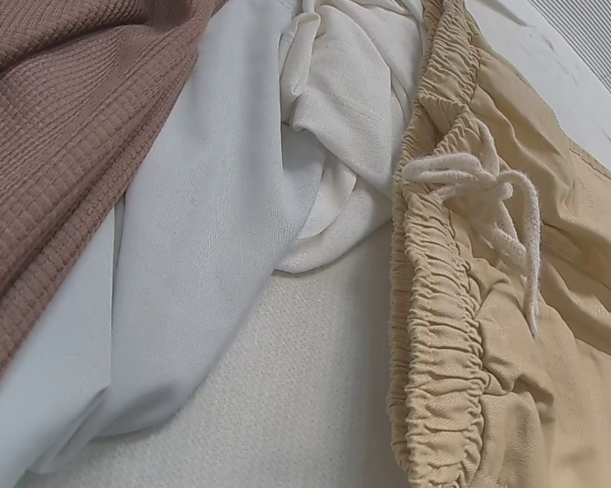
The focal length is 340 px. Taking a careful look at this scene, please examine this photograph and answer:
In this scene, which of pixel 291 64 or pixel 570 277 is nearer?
pixel 291 64

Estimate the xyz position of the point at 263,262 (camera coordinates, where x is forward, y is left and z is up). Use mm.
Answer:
(120, 14, -6)

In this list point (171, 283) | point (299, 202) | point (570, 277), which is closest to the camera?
point (171, 283)

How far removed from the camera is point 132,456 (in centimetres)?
8.5

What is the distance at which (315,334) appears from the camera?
12.3 cm

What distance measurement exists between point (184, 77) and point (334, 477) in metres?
0.143

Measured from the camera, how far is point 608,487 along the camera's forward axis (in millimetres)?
111

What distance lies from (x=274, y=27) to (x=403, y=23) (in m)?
0.080

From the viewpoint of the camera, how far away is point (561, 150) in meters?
0.156

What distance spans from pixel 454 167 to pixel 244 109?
0.266 feet

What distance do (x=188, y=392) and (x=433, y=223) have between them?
100 mm

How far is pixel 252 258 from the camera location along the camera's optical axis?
0.384 feet

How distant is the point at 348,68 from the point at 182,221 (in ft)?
0.315

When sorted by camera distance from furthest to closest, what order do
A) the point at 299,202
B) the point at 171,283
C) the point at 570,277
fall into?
the point at 570,277, the point at 299,202, the point at 171,283

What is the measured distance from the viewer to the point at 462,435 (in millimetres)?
78

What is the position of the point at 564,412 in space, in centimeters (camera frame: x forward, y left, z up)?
(12.3, -13.0, -8.5)

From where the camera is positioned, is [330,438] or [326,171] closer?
[330,438]

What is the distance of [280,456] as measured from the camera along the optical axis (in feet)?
0.316

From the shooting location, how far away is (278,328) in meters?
0.119

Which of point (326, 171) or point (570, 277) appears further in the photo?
point (570, 277)

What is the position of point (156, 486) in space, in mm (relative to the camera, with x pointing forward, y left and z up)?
(82, 48, -65)

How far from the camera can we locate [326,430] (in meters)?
0.105

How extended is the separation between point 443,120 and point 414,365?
4.31 inches
